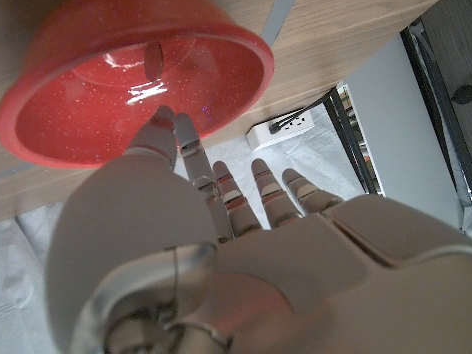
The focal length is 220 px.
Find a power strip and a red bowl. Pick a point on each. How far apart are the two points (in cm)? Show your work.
Power strip: at (262, 139), depth ≈ 51.9 cm
Red bowl: at (80, 84), depth ≈ 16.8 cm
Difference across the image ≈ 22.1 cm
Depth difference = 51.9 - 16.8 = 35.1 cm
Straight-line distance = √(difference across the image² + depth difference²) = √(22.1² + 35.1²) = 41.5 cm
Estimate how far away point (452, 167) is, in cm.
157.0
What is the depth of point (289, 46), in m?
0.233
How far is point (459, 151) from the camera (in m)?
1.509
